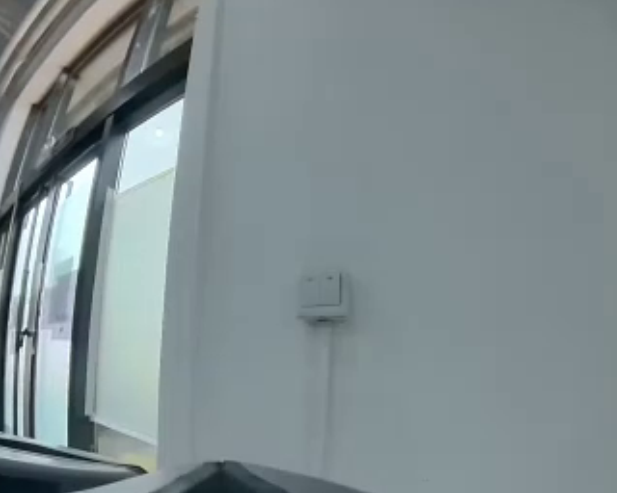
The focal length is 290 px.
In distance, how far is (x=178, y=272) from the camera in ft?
2.068

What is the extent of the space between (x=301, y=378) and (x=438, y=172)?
0.440 metres

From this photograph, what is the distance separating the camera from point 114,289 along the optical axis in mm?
1243

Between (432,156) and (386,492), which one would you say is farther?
(432,156)

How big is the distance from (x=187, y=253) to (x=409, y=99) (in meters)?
0.579

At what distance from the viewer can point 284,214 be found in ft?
1.987

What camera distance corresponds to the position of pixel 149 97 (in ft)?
5.105

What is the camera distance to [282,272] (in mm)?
565

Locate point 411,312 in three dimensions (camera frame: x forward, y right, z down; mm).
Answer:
(472, 169, 101)

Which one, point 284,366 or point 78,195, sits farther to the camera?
point 78,195

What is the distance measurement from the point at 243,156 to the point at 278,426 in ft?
1.958

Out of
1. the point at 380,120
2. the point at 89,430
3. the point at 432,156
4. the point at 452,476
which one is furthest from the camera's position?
the point at 89,430

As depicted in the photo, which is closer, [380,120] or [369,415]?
[369,415]

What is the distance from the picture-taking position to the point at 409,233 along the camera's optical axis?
0.517 metres

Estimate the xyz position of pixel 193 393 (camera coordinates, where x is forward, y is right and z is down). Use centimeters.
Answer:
(52.9, -23.6, 31.1)

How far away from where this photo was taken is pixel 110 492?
1.98 inches

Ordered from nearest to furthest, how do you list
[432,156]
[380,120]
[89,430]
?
[432,156], [380,120], [89,430]

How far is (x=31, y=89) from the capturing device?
2.853m

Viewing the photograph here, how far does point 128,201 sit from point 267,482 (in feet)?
5.500

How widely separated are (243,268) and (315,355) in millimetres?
231

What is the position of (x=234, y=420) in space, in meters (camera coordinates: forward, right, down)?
(0.487, -0.133, 0.338)

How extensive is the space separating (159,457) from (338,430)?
420 millimetres

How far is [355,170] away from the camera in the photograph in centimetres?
59.0
